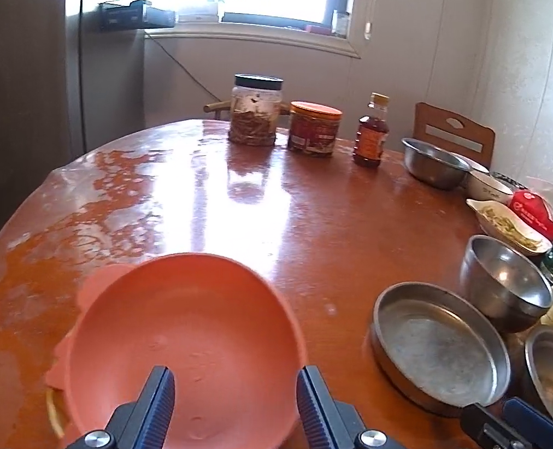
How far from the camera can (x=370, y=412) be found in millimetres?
193

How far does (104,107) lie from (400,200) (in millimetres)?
944

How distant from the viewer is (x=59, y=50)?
0.657 meters

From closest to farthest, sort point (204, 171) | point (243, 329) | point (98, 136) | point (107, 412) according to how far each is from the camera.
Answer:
point (107, 412) < point (243, 329) < point (204, 171) < point (98, 136)

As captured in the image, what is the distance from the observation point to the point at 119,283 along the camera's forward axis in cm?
19.9

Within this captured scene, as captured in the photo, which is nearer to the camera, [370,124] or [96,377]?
[96,377]

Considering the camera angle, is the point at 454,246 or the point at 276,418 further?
the point at 454,246

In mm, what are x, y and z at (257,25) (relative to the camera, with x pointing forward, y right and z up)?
(1252, -53, 858)

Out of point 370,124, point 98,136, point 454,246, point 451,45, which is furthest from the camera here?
point 451,45

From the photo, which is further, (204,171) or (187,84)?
(187,84)

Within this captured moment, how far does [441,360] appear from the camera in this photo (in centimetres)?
24.2

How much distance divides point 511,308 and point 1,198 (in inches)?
50.80

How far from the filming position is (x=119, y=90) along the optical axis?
1066mm

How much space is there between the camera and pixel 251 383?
171 millimetres

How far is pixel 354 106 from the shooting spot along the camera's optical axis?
1.443 m

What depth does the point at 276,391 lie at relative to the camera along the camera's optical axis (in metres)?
0.161

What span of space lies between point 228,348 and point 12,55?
99.8cm

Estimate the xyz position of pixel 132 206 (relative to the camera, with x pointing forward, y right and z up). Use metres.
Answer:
(0.378, -0.171, 0.026)

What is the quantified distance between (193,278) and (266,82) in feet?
1.627

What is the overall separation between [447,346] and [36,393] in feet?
1.073

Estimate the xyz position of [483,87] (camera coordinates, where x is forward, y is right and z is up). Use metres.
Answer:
(1.313, 1.006, 0.712)

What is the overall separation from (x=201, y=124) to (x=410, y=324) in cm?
65.9

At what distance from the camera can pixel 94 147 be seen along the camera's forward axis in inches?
37.34
